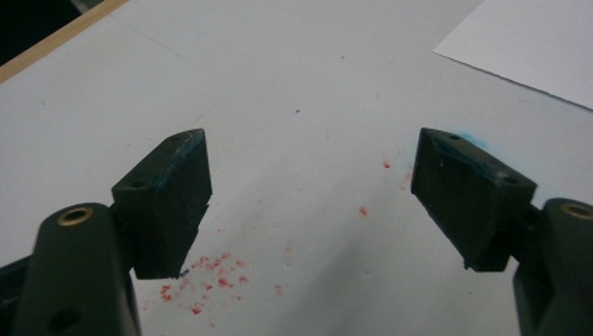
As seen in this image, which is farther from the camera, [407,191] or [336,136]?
[336,136]

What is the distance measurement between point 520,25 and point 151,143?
0.848ft

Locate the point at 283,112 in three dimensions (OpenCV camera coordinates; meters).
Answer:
(-0.009, -0.037, 0.201)

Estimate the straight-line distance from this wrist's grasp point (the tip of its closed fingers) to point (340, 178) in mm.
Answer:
62

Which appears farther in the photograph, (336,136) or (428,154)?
(336,136)

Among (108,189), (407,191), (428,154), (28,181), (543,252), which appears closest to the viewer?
(543,252)

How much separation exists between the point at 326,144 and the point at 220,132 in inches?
2.90

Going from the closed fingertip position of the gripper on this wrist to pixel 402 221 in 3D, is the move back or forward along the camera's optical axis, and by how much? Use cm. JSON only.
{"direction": "forward", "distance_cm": 3.8}

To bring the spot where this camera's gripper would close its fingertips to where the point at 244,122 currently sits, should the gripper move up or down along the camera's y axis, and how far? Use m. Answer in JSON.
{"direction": "up", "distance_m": 0.026}

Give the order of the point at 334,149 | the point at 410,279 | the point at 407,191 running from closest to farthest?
the point at 410,279 < the point at 407,191 < the point at 334,149

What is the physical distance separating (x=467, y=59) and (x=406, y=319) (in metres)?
0.159

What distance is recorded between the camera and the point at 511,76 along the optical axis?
0.176 meters

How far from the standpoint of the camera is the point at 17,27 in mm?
1276

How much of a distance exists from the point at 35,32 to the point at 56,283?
1.790m

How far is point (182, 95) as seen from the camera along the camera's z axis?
233 mm

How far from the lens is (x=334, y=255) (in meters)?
0.145

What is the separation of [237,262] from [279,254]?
22mm

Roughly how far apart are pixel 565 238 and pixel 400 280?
0.079 m

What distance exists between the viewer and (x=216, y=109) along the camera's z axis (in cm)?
21.6

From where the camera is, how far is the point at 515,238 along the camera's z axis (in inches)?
2.96

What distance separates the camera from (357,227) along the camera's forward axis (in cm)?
14.9

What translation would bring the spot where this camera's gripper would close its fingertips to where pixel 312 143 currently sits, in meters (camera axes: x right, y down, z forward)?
(0.005, -0.010, 0.075)

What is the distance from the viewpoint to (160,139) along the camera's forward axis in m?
0.213

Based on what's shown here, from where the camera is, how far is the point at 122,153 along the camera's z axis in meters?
0.214

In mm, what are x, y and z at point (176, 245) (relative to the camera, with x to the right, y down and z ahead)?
(-33, 22, 85)

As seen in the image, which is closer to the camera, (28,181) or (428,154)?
(428,154)

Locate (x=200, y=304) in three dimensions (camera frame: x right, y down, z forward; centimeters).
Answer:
(-4.6, 6.6, 14.6)
